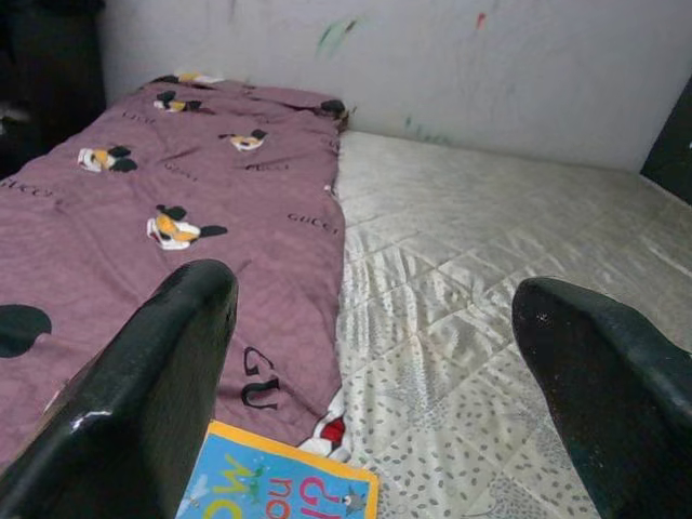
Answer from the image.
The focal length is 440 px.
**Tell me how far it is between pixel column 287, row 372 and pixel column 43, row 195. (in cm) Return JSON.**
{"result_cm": 58.3}

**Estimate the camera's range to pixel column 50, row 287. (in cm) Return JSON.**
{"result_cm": 56.8}

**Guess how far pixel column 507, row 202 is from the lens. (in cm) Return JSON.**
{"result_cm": 112.3}

